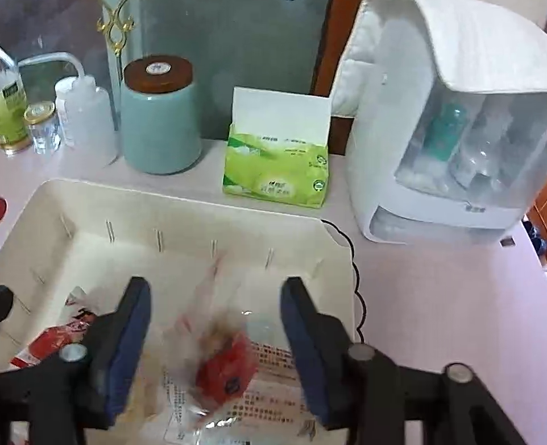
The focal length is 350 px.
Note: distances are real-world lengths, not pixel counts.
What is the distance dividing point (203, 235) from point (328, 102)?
8.94 inches

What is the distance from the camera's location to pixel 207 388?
232 millimetres

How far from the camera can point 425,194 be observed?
1.116 feet

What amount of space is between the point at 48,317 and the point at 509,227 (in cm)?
56.0

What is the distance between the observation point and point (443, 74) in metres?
0.226

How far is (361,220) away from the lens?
1.363 feet

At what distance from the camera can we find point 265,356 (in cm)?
25.5

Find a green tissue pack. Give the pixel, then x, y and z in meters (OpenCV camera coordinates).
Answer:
[277, 171], at (0.005, -0.061, 0.410)

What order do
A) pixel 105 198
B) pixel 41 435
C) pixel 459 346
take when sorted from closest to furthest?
pixel 41 435 < pixel 105 198 < pixel 459 346

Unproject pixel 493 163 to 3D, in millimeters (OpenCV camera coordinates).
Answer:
(254, -59, 335)

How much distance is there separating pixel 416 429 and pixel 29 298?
41.8cm

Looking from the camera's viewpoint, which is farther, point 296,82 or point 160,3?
point 296,82

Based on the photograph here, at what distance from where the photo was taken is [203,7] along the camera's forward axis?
389 mm

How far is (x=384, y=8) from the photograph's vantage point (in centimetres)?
30.7

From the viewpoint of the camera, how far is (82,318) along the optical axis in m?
0.260

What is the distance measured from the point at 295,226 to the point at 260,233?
36 millimetres

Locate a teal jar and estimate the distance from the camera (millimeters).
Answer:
(161,115), 378 millimeters

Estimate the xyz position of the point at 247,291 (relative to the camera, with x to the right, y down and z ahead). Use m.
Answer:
(-0.026, 0.072, 0.361)

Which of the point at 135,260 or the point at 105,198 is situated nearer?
the point at 105,198
